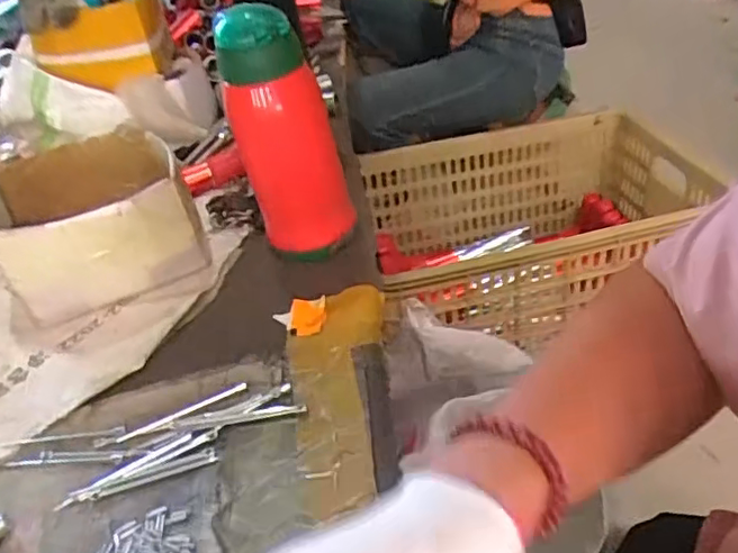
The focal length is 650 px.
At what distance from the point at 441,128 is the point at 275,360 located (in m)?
1.23

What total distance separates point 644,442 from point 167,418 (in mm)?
303

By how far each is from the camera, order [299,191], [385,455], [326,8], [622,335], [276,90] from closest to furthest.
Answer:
[622,335]
[385,455]
[276,90]
[299,191]
[326,8]

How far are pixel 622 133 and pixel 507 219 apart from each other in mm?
326

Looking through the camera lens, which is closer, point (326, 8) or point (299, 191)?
point (299, 191)

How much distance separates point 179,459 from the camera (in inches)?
16.40

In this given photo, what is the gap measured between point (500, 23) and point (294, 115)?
1.11m

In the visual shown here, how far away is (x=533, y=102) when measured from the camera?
1.68 meters

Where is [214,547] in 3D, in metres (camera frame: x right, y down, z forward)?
(-0.086, 0.152, 0.372)

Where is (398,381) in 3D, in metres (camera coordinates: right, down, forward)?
(0.037, 0.130, 0.804)

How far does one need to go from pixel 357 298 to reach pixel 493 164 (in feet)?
3.17

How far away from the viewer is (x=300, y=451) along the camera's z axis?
16.28 inches

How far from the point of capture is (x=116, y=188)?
2.265 ft

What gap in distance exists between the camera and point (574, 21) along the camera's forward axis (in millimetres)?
1630

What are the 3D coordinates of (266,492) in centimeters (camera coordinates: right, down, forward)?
(-6.1, 12.9, 39.2)

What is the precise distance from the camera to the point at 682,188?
52.26 inches

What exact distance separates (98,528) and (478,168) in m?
1.17

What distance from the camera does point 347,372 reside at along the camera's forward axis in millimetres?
462

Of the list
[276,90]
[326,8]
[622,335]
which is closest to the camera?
[622,335]

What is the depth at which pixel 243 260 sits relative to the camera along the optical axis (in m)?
0.59

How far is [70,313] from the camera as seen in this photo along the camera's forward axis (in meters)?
0.56

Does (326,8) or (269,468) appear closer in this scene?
(269,468)

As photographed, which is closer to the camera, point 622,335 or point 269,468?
point 622,335
